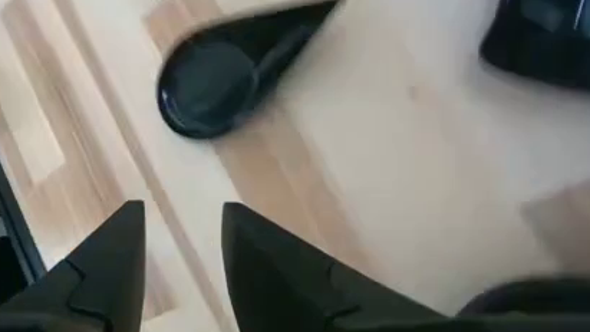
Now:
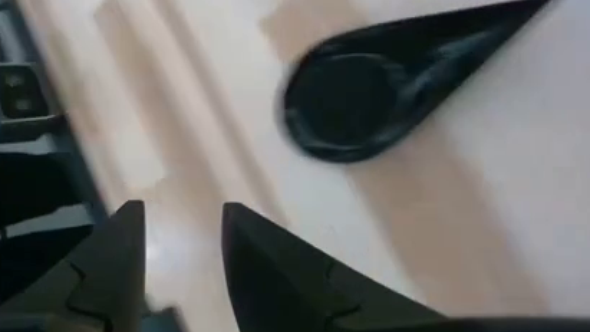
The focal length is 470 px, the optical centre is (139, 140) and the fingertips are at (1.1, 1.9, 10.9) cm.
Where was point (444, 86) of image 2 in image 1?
[278, 72]
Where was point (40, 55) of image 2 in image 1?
out of view
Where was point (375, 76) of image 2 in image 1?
[232, 62]
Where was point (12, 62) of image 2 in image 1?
out of view
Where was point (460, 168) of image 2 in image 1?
[299, 141]
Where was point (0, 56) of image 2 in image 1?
out of view
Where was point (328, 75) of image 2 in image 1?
[196, 63]
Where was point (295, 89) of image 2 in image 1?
[168, 76]
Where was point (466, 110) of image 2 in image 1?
[296, 92]
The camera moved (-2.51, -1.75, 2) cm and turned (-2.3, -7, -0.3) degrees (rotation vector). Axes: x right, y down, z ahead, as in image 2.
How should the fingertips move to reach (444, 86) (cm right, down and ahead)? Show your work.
Same point in image 1: (278, 72)
Lens distortion: small
With the camera's turn undone = (278, 72) rotated by (2.3, 7, 0.3) degrees = (345, 50)
Disparity in x = 345 - 444 = -99 px
Pixels from centre = 345 - 139 = 206 px
Depth = (focal length · move right - pixels from centre · move ahead) / disparity = (470 · (-2.51) - 206 · 2) / (-99) = (-1179.7 - 412) / (-99) = -1591.7 / (-99) = 16.1 cm
Right of the camera = (x - centre x) · depth / focal length = (444 - 139) · 16.1 / 470 = 10.4 cm
Down from the camera = (y - centre y) · depth / focal length = (86 - 140) · 16.1 / 470 = -1.8 cm
Offset = (right, down, depth) - fingertips = (10.4, -1.8, 16.1) - (1.1, 1.9, 10.9) = (9.3, -3.7, 5.2) cm
Between the fingers? no
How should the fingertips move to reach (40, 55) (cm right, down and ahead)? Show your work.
Same point in image 1: out of view, so can't triangulate
Depth ≈ 32.4 cm
Right of the camera = (x - centre x) · depth / focal length = (40 - 139) · 32.4 / 470 = -6.8 cm
Down from the camera = (y - centre y) · depth / focal length = (55 - 140) · 32.4 / 470 = -5.9 cm
Offset = (right, down, depth) - fingertips = (-6.8, -5.9, 32.4) - (1.1, 1.9, 10.9) = (-7.9, -7.8, 21.5) cm
Between the fingers? no
